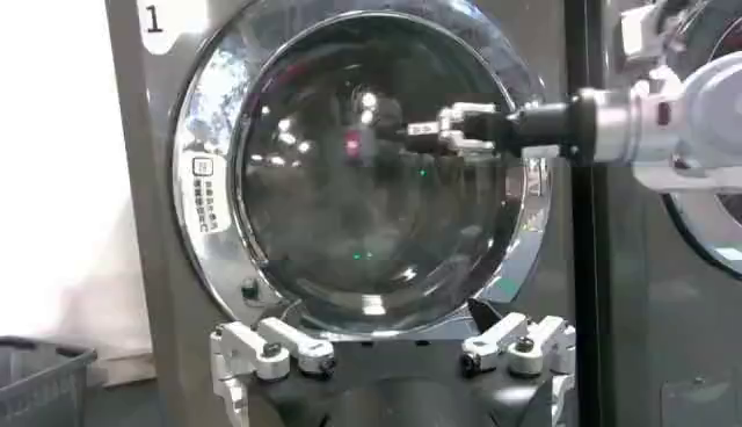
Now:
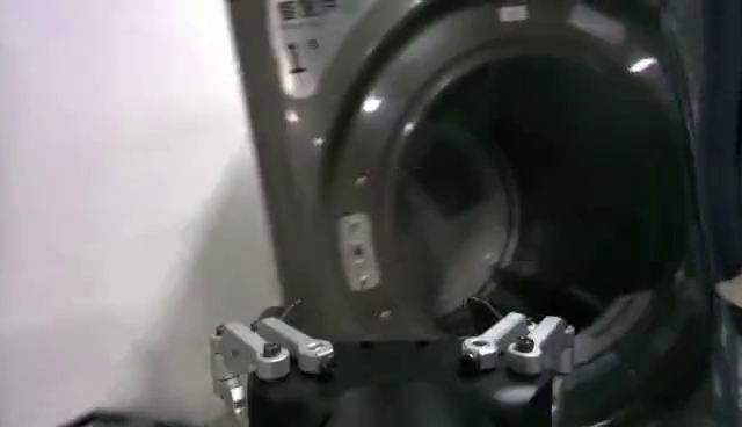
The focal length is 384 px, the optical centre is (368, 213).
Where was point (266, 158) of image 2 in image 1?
[127, 104]
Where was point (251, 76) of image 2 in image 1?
[117, 29]
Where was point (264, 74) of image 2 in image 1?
[128, 29]
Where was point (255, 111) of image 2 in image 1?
[120, 62]
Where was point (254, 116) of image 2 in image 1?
[119, 66]
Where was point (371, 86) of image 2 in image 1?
[222, 51]
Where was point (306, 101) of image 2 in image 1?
[162, 58]
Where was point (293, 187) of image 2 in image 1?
[148, 131]
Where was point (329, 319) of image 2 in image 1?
[174, 248]
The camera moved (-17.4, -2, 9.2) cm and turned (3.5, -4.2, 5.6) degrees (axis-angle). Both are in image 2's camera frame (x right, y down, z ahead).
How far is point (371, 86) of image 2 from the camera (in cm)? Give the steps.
In image 1: (222, 51)
Lens distortion: small
Corrected for the turn = (222, 51) rotated by (-3.5, 4.2, -5.6) degrees = (243, 94)
Disparity in x = 243 - 371 = -128 px
Pixels from centre = 243 - 368 = -125 px
Depth = (focal length × move right - pixels from centre × move ahead) / disparity = (384 × (-17.4) - (-125) × 9.2) / (-128) = (-6681.6 - (-1150)) / (-128) = -5531.6 / (-128) = 43.2 cm
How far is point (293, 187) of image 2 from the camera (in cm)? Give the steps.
In image 1: (148, 131)
Lens distortion: small
Corrected for the turn = (148, 131) rotated by (-3.5, 4.2, -5.6) degrees = (180, 177)
Disparity in x = 180 - 293 = -113 px
Pixels from centre = 180 - 368 = -188 px
Depth = (focal length × move right - pixels from centre × move ahead) / disparity = (384 × (-17.4) - (-188) × 9.2) / (-113) = (-6681.6 - (-1729.6)) / (-113) = -4952 / (-113) = 43.8 cm
